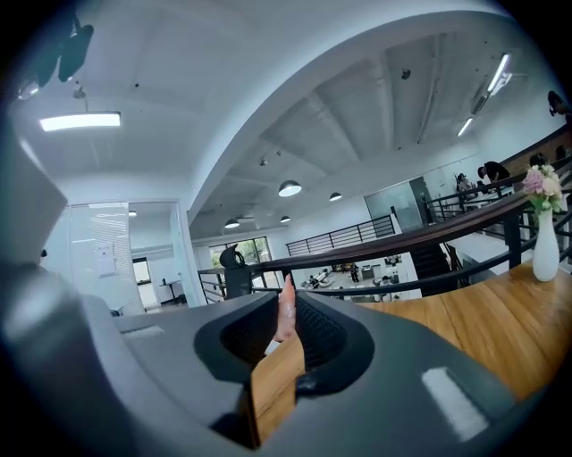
What's the distance from my viewpoint to pixel <179, 179>? Report lengths in metres. Round it.
=> 2.2 metres.
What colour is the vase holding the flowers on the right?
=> White
Which has the larger depth value, pixel <318, 152> or the dark railing near <403, 246>?
=> Pixel <318, 152>.
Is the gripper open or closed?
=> It looks closed
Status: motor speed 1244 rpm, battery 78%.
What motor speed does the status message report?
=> 1244 rpm
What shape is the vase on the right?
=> It is rounded at the bottom and narrows to a slim neck.
Which is the more distant of pixel <323, 197> and pixel <366, 115>?
=> Pixel <323, 197>.
